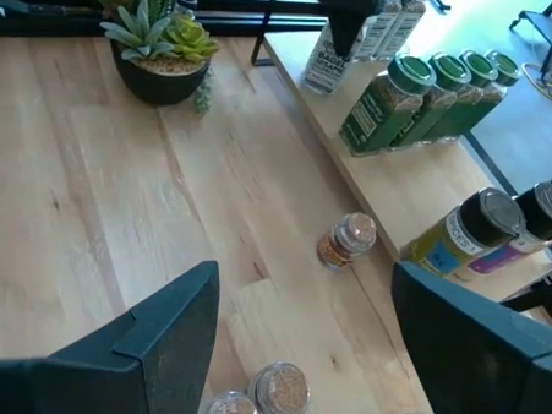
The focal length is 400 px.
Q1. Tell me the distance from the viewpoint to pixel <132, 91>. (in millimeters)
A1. Approx. 414 mm

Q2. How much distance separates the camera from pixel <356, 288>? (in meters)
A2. Approx. 0.401 m

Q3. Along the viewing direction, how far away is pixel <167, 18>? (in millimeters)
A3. Approx. 374 mm

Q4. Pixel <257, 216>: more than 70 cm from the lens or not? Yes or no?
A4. No

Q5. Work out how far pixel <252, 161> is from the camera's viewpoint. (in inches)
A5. Approx. 17.4 in

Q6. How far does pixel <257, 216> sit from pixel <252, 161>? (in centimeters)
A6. Approx. 7.0 cm

